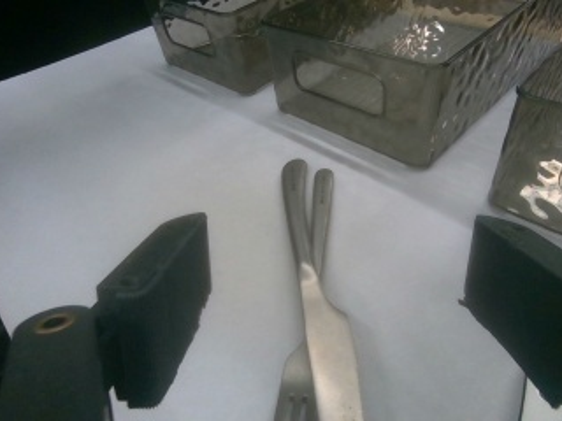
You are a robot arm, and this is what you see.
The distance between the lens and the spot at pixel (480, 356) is 168 mm.
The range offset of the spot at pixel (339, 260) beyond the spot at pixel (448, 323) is 37 mm.
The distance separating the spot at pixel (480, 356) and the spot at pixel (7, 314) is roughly 253 mm.
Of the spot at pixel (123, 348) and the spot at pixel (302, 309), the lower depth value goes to the spot at pixel (123, 348).
